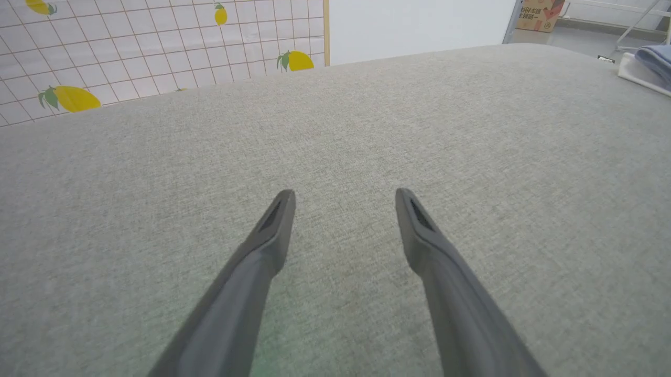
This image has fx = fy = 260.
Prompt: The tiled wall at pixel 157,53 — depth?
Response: It's about 0.620 m away.

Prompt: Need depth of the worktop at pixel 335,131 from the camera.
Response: Looks like 0.188 m.

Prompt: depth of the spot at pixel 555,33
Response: Close to 2.111 m.

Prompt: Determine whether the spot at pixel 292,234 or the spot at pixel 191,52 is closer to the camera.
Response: The spot at pixel 292,234 is closest.

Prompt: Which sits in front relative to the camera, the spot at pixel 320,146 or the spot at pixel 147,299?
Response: Closer: the spot at pixel 147,299

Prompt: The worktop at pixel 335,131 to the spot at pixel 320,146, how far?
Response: 0.022 m

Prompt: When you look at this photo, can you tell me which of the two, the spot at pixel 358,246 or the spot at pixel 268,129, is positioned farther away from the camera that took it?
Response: The spot at pixel 268,129 is deeper.

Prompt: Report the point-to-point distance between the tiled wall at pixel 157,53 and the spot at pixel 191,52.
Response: About 0.079 m, straight-line.

